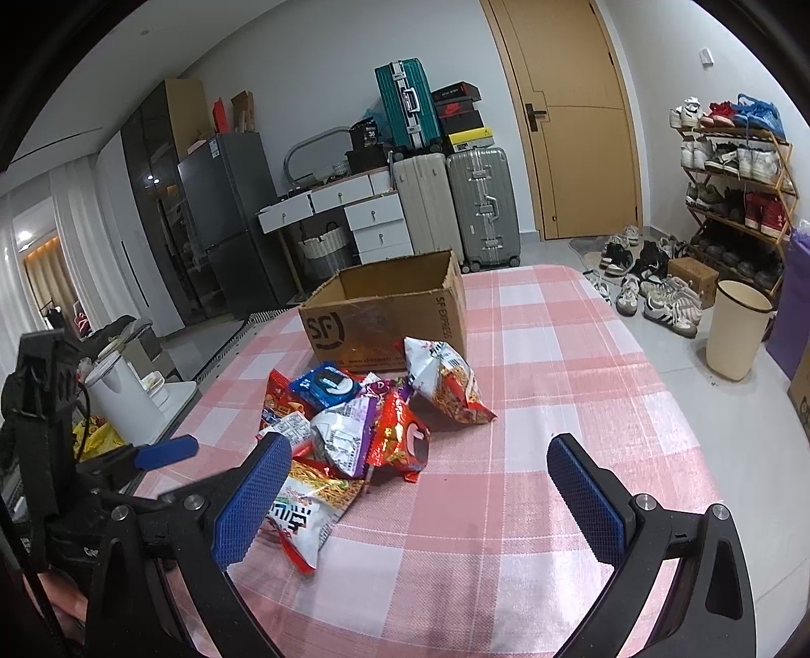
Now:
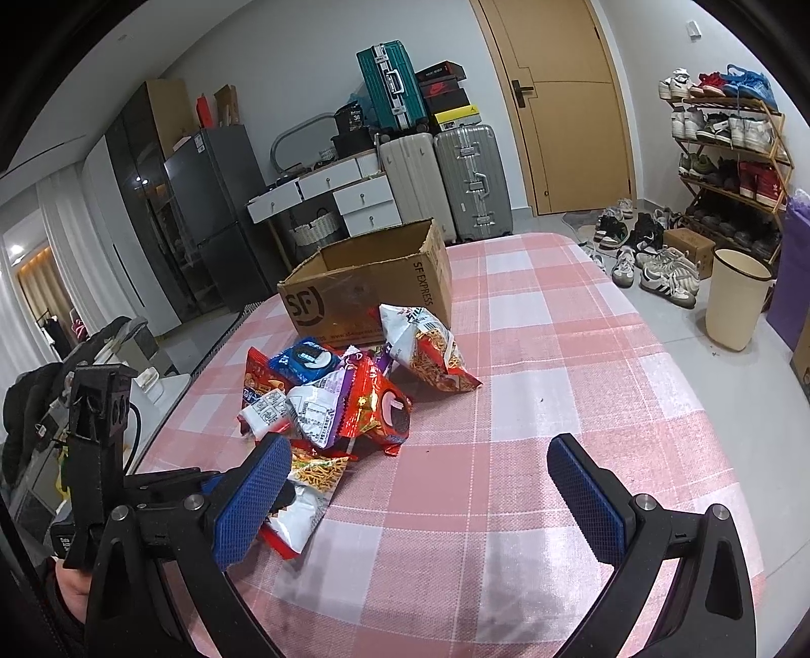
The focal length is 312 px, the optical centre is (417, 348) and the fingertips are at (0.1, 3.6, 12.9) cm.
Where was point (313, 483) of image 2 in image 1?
[329, 500]
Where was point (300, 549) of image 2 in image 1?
[316, 564]
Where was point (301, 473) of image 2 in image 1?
[320, 491]
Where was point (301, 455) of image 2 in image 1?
[320, 474]
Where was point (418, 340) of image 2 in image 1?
[442, 376]
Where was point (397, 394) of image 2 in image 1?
[419, 425]
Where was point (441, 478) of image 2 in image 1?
[459, 505]
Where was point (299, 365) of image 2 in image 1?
[321, 390]
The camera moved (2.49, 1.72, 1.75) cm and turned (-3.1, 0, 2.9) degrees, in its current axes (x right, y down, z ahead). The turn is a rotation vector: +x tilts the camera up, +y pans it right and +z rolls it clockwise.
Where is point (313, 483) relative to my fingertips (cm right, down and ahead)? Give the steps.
Match in image 1: (329, 500)
Lens distortion: too large to triangulate
Estimated depth ~ 23.9 cm
Right of the camera ~ -8.9 cm
Down from the camera ~ 11.6 cm
Offset = (right, down, depth) - fingertips = (-8.9, 11.6, 23.9) - (0.1, 3.6, 12.9) = (-9.0, 8.0, 11.0) cm
Between the fingers? no
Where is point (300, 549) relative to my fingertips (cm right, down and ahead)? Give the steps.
Match in image 1: (316, 564)
Lens distortion: too large to triangulate
Estimated depth ~ 19.9 cm
Right of the camera ~ -9.4 cm
Down from the camera ~ 16.2 cm
Offset = (right, down, depth) - fingertips = (-9.4, 16.2, 19.9) - (0.1, 3.6, 12.9) = (-9.5, 12.6, 7.0) cm
Between the fingers? no
